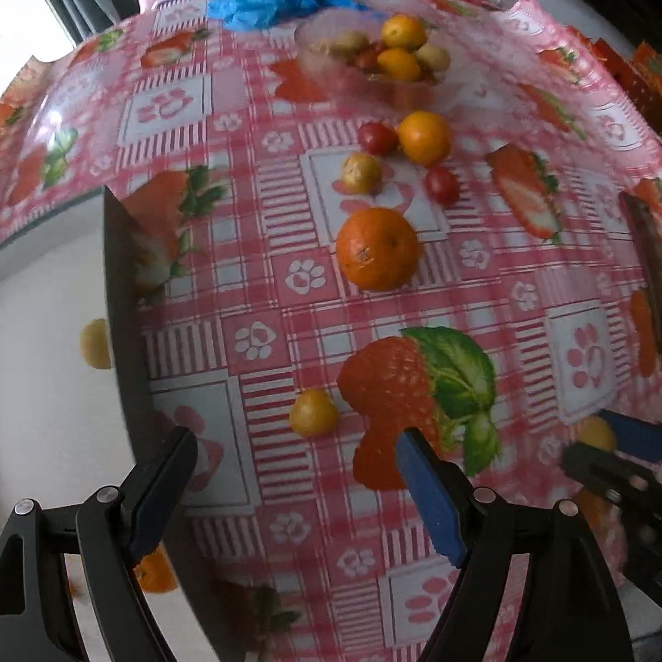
If a spotlight sweeping sideways lit the red cherry tomato at pixel (442, 186) first and then the small yellow fruit at pixel (314, 416), which way was it moving, left or right?
=> left
Which side edge of the image is the small yellow fruit at pixel (314, 416) not nearer to than the red cherry tomato at pixel (442, 186), left or right?
=> right
If the ratio of the length of the small yellow fruit at pixel (314, 416) to the length of the small orange fruit at pixel (376, 244) were reported as greater than 1, would that be an error?
=> yes
If you scatter-plot the objects' pixel coordinates on matplotlib's default y-up axes without inverting them, which of the small yellow fruit at pixel (314, 416) or the red cherry tomato at pixel (442, 186) is plotted lower?
=> the red cherry tomato
